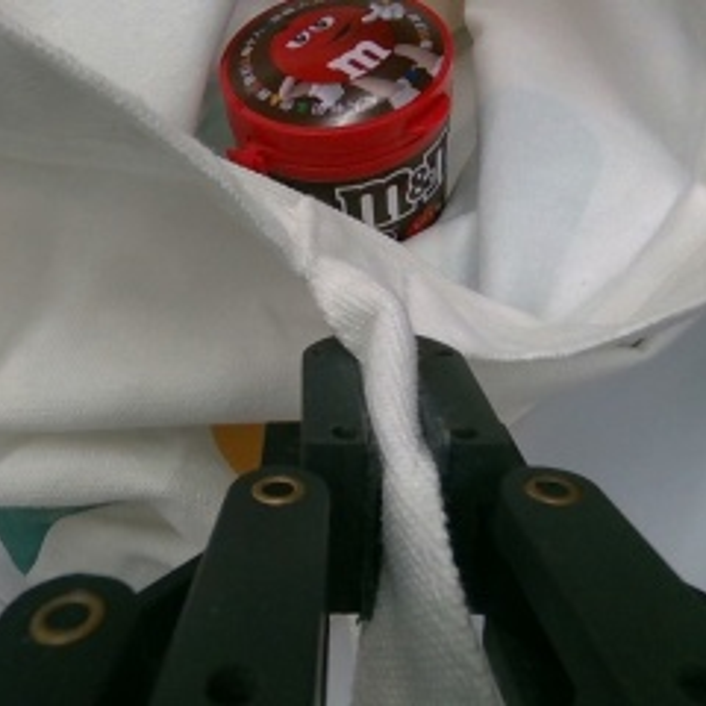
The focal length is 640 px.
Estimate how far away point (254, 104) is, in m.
0.17
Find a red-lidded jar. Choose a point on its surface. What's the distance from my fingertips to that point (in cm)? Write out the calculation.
Where the fingertips would meet: at (367, 395), depth ~ 11.4 cm
Red-lidded jar: at (336, 66), depth ~ 16.7 cm
Forward = object depth - fingertip depth = 16.7 - 11.4 = 5.3 cm
Right of the fingertips ~ -0.3 cm
Down from the fingertips ~ -8.3 cm
Straight-line distance = sqrt(forward**2 + right**2 + down**2) = sqrt(5.3**2 + (-0.3)**2 + (-8.3)**2) = 9.9 cm
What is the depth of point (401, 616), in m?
0.08
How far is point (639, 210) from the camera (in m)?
0.19
